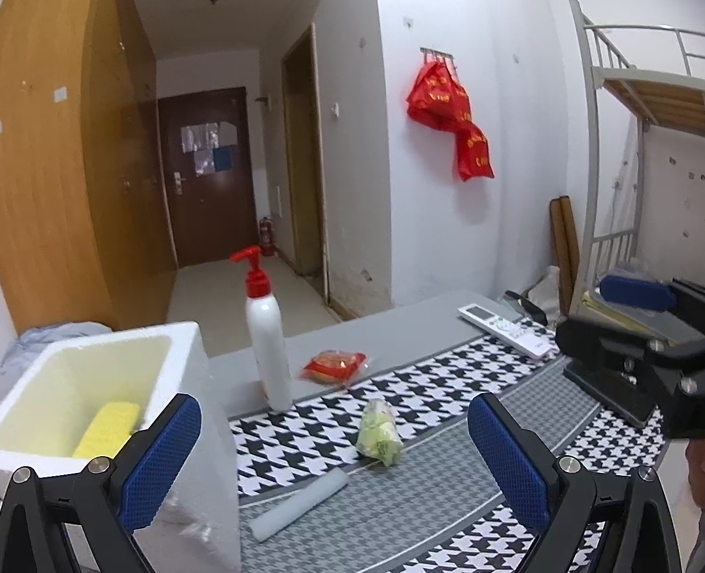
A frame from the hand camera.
Please determine how far apart the spot at (86, 315) and the spot at (502, 58) are. (in meters) Digits only.
Answer:
2.515
Depth estimate for the spot at (384, 297), please. (in meters) Digits only.
Answer:
1.624
how far away is the spot at (433, 548) from the spot at (384, 297)
(in meters) Digits only.
Answer:
1.435
Tell me: the spot at (433, 548) or the spot at (502, 58), which is nearer the camera?
Answer:
spot at (433, 548)
Pick the nearer of the spot at (478, 525) and the spot at (335, 337).
Answer:
spot at (478, 525)
What is the true 3D distance from the spot at (335, 337) to the spot at (359, 188), in meters? Digits only.
Answer:
1.245
Please report the distance between the lens and the spot at (359, 188). (in meters) Digits only.
Answer:
1.631
